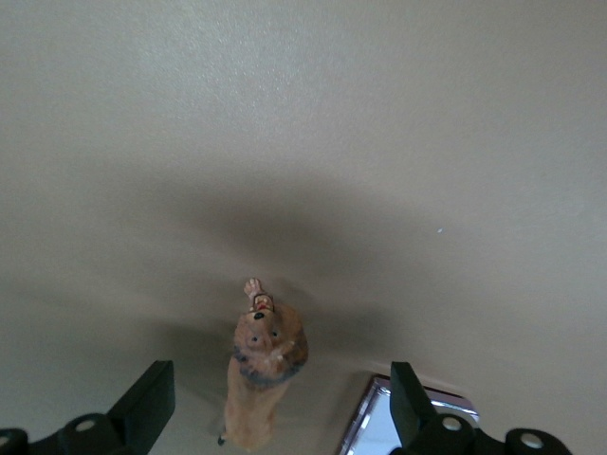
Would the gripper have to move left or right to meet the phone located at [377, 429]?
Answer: right
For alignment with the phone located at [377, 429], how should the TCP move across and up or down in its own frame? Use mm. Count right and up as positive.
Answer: [+56, -73]
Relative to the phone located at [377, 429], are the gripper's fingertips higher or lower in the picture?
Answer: Higher
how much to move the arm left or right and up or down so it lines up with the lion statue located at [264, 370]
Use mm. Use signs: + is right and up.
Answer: [-7, +5]
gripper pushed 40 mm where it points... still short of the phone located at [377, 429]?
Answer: Yep
